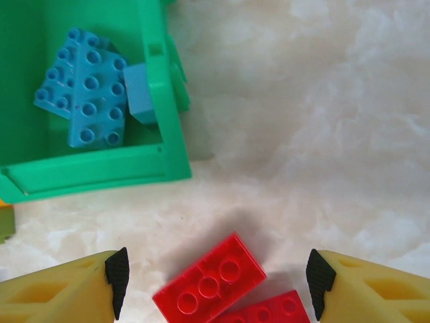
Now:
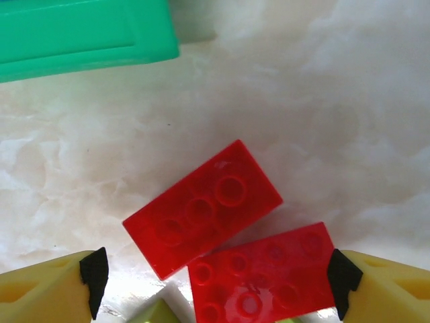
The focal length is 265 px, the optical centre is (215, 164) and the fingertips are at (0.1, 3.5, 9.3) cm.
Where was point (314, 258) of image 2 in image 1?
[291, 319]
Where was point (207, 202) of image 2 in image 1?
[214, 279]
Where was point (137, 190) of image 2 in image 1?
[158, 268]
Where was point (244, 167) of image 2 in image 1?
[238, 253]
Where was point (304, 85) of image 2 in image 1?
[276, 189]
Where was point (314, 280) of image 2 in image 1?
out of view
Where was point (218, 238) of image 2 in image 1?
[222, 306]
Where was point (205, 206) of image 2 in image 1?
[213, 282]
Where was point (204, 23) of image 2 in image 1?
[205, 146]
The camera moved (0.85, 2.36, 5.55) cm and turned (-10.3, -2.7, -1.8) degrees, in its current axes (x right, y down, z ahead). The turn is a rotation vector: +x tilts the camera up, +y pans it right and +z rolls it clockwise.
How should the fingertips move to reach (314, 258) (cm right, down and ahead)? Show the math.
Match in image 1: (291, 319)
Lens distortion: small
Without the rotation = (291, 319) rotated by (10.3, 2.7, 1.8) degrees = (294, 264)
Disparity in x = 294 − 314 = -20 px
Pixels from centre = 294 − 215 = 79 px
Depth = (focal length × move right − pixels from centre × move ahead) ÷ disparity = (265 × 0.85 − 79 × 5.55) ÷ (-20) = (225.25 − 438.45) ÷ (-20) = -213.2 ÷ (-20) = 10.7 cm
Right of the camera = (x − centre x) × depth ÷ focal length = (314 − 215) × 10.7 ÷ 265 = 4.0 cm
Down from the camera = (y − centre y) × depth ÷ focal length = (258 − 164) × 10.7 ÷ 265 = 3.8 cm
From the fingertips = (right, down, depth) − fingertips = (4.0, 3.8, 10.7) − (0.1, 3.5, 9.3) = (3.9, 0.3, 1.4) cm
Is that point where the fingertips would close? maybe
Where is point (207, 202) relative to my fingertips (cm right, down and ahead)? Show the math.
Match in image 1: (214, 279)
Lens distortion: small
Without the rotation = (214, 279) rotated by (10.3, 2.7, 1.8) degrees = (224, 226)
Disparity in y = 226 − 202 = 24 px
Pixels from centre = 226 − 164 = 62 px
Depth = (focal length × move down − pixels from centre × move ahead) ÷ disparity = (265 × 2.36 − 62 × 5.55) ÷ 24 = (625.4 − 344.1) ÷ 24 = 281.3 ÷ 24 = 11.7 cm
Right of the camera = (x − centre x) × depth ÷ focal length = (207 − 215) × 11.7 ÷ 265 = -0.4 cm
Down from the camera = (y − centre y) × depth ÷ focal length = (202 − 164) × 11.7 ÷ 265 = 1.7 cm
From the fingertips = (right, down, depth) − fingertips = (-0.4, 1.7, 11.7) − (0.1, 3.5, 9.3) = (-0.5, -1.8, 2.4) cm
Is that point where the fingertips would close? no
